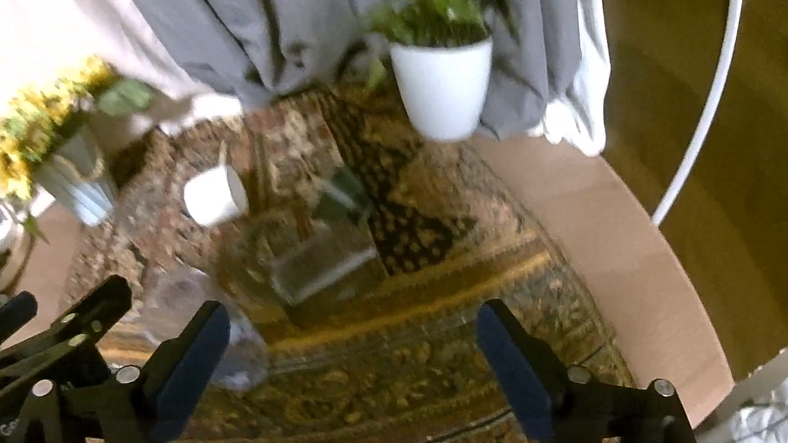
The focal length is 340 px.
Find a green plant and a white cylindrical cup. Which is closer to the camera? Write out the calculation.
Green plant: at (434, 8), depth ≈ 32.0 cm
White cylindrical cup: at (216, 197), depth ≈ 39.3 cm
Comparison: 32.0 < 39.3
Closer to the camera: green plant
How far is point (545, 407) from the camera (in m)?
0.06
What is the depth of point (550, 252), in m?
0.32
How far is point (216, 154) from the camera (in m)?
0.55
